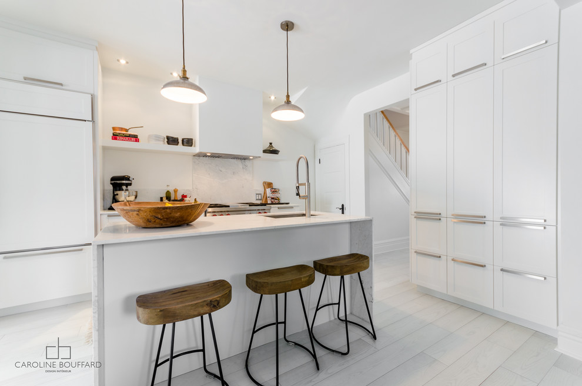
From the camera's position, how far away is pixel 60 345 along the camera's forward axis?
73.5 inches

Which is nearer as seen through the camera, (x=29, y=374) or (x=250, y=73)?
(x=29, y=374)

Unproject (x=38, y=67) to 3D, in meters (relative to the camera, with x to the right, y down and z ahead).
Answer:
(-2.52, -1.25, 2.46)

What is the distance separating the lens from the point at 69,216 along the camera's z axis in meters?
2.58

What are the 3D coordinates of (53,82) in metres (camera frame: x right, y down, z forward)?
(-2.41, -1.12, 2.50)

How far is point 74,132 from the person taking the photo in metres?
2.60

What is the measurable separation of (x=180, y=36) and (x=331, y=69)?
183 cm

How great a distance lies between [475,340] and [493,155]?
1526 millimetres

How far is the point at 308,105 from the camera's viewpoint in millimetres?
4238

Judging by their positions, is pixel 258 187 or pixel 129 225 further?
pixel 258 187

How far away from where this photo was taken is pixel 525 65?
6.45 feet

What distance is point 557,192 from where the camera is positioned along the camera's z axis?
5.94 ft

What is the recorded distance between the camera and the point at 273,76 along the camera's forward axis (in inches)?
140

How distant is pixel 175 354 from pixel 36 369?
3.26 feet

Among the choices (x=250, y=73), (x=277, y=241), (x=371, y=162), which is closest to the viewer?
(x=277, y=241)

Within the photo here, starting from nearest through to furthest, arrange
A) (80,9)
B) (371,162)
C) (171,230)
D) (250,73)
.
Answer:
(171,230)
(80,9)
(250,73)
(371,162)

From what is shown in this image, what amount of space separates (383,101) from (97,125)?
3.61 meters

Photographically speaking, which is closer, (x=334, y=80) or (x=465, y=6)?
(x=465, y=6)

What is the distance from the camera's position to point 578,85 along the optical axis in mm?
1701

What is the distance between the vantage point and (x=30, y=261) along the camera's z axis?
242 centimetres

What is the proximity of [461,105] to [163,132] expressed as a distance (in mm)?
3857

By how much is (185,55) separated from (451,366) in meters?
3.89

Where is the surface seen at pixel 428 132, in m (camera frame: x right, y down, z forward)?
(1.49, -0.66, 2.66)
